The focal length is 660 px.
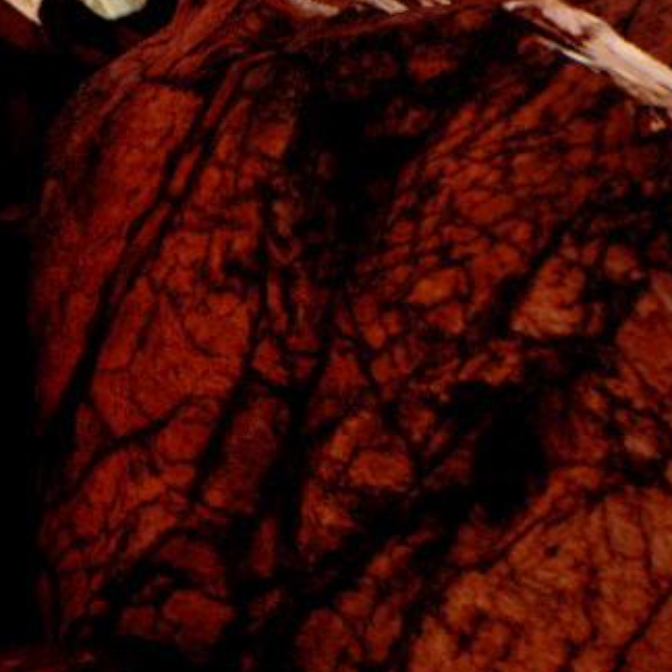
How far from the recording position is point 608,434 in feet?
25.6

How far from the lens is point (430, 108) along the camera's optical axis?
34.2 feet

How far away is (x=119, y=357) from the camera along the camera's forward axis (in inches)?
425

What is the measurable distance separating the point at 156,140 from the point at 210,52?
5.93 feet

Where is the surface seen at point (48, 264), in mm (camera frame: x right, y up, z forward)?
(-6137, 1431, 14291)

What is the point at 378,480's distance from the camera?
830cm

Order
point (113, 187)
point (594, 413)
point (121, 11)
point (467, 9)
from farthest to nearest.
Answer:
point (121, 11) → point (113, 187) → point (467, 9) → point (594, 413)

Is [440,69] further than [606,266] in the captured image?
Yes

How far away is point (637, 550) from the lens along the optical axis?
25.9ft

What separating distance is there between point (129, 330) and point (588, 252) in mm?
6937

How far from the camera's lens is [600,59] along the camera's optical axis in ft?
33.2

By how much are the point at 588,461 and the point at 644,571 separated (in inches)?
61.4

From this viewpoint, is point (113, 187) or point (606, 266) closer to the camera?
point (606, 266)

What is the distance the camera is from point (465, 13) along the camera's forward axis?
417 inches

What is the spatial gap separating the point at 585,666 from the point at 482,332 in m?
4.58

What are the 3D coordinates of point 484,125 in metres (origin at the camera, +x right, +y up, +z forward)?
(2.06, 2.86, 9.64)

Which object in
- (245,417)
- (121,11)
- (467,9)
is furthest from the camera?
(121,11)

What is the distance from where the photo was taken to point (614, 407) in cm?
778

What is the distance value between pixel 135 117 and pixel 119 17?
46.2ft

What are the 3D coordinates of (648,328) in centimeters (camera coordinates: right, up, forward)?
(362, 3, 782)

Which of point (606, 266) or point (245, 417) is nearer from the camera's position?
point (606, 266)

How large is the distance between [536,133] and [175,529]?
7353 mm

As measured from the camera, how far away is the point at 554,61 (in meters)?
9.41
